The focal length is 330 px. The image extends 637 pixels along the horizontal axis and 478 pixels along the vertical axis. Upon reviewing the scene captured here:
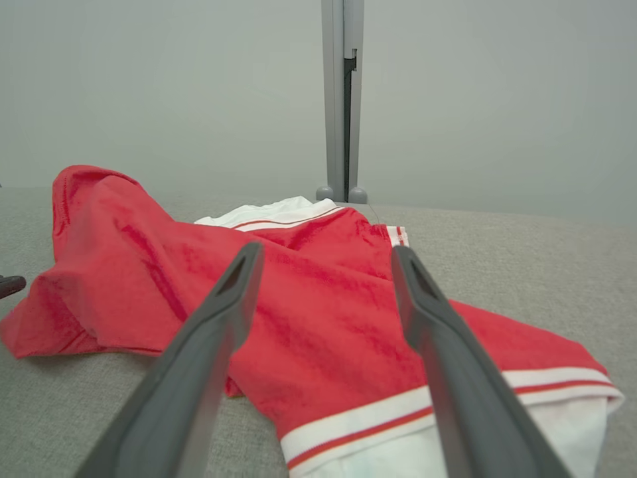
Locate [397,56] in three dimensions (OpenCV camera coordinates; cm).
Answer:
(13.1, -30.4, 52.7)

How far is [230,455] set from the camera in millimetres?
165

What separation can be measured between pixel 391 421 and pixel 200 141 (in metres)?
0.679

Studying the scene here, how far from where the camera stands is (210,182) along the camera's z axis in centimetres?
74.8

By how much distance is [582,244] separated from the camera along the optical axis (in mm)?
306

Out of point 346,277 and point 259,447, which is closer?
point 259,447

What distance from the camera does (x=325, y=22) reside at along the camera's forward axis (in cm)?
52.5

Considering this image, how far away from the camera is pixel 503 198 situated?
2.015 ft

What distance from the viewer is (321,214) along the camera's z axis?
1.101ft

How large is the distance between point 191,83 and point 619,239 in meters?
0.710

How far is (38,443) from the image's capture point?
0.173 metres

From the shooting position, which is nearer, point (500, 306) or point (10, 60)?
point (500, 306)

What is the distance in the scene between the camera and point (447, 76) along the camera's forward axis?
1.721 ft

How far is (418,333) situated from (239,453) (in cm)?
13.7

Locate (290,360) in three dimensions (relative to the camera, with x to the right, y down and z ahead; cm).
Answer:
(-1.6, 7.0, 18.8)

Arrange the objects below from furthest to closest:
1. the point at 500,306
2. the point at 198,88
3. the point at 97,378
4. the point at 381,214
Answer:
the point at 198,88 → the point at 381,214 → the point at 500,306 → the point at 97,378

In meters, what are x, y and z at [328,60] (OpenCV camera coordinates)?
(0.017, -0.311, 0.555)

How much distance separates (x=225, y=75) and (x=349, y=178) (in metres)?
0.307

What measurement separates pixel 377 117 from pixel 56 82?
697 mm

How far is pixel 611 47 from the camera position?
447 mm

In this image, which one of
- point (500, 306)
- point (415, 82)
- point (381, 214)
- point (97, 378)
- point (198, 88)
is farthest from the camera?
point (198, 88)

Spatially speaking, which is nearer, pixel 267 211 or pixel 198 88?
pixel 267 211

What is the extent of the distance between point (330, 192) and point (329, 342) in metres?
0.526
